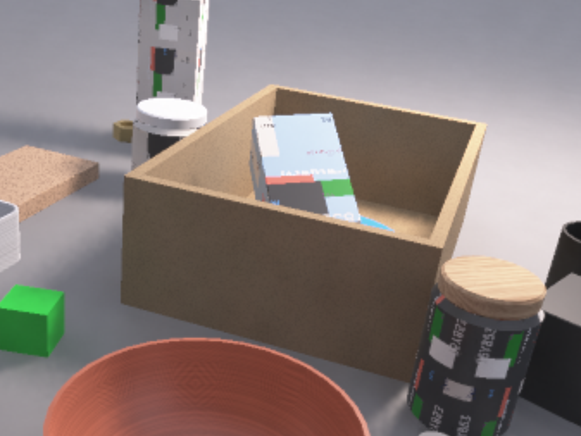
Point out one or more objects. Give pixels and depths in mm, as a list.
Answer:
- jar [476,347]: 536 mm

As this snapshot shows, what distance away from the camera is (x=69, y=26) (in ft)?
5.83

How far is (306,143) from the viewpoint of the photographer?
75.5cm

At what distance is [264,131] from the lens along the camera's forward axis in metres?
0.76

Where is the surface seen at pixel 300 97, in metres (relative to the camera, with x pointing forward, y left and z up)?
(0.969, -0.012, 0.143)

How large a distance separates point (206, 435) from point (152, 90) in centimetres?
59.3

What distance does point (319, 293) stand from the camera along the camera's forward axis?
0.63m

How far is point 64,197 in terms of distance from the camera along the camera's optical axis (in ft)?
2.93

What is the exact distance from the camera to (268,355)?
519 millimetres

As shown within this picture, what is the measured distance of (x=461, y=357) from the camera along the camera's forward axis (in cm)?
54.3

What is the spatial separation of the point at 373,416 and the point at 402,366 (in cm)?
5.9

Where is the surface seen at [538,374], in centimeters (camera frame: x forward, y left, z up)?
(62.0, -19.2, -12.2)

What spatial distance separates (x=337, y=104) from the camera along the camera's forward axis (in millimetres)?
959
